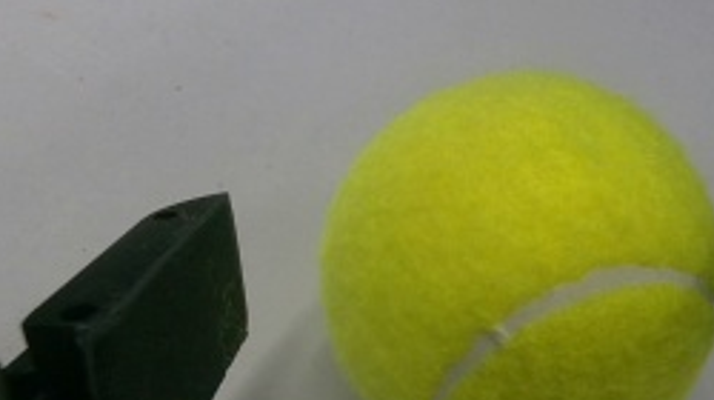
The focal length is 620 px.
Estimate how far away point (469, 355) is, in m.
0.08
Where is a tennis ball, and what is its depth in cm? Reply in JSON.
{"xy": [524, 272], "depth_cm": 7.7}
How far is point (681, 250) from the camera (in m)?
0.08
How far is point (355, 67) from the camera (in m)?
0.17
